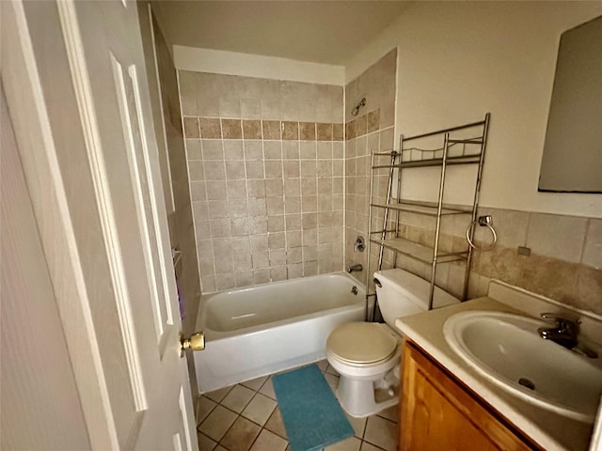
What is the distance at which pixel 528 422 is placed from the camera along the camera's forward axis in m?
0.58

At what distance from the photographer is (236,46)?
6.36 ft

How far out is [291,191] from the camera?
7.79 feet

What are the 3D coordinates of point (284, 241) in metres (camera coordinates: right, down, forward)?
(-0.16, 0.15, 2.45)

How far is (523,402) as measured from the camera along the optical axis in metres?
0.63

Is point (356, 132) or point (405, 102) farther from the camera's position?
point (356, 132)

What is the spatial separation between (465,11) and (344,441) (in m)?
2.24

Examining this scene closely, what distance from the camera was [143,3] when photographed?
3.76 feet

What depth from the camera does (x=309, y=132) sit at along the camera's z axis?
233 centimetres

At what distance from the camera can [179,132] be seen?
6.04 feet

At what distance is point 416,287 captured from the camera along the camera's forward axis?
1432 mm

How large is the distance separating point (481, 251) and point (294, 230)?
1557 millimetres

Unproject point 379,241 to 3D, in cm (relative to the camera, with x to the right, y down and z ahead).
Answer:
(55, 11, 178)

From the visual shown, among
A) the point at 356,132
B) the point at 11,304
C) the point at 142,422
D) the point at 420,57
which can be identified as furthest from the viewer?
the point at 356,132

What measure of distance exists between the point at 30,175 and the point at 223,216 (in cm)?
203

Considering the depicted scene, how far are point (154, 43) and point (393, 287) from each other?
184 cm

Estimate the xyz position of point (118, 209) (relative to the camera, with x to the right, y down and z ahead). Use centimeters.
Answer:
(-29, -3, 41)

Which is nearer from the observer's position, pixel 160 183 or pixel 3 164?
pixel 3 164

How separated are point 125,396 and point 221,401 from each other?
5.07 feet

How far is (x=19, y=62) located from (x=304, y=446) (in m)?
1.73

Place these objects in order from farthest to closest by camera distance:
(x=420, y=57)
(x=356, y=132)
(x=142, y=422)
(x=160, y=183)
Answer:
(x=356, y=132) > (x=420, y=57) > (x=160, y=183) > (x=142, y=422)

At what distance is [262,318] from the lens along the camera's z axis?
2355 mm

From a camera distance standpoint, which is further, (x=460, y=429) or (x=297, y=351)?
(x=297, y=351)
